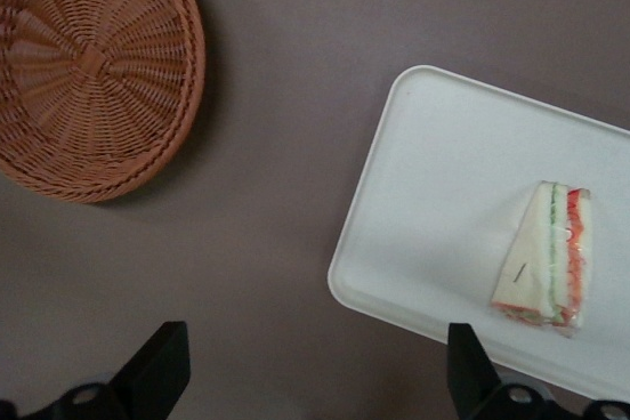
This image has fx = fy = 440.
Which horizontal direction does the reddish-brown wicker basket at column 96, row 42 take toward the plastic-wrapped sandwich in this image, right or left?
right

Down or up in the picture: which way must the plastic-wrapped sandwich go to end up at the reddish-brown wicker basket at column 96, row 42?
up

